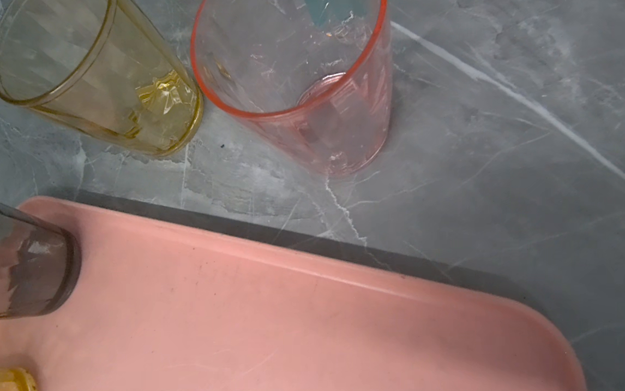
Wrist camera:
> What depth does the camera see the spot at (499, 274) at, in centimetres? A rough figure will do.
Its depth is about 18 cm.
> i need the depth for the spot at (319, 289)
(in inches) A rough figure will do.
Maybe 8 in.
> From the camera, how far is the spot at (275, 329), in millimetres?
Its depth is about 204 mm.
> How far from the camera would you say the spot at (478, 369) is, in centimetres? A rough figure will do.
The camera is 17 cm from the spot at (478, 369).
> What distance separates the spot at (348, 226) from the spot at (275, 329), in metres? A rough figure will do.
I'd say 0.07 m.
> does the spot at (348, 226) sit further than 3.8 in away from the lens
yes
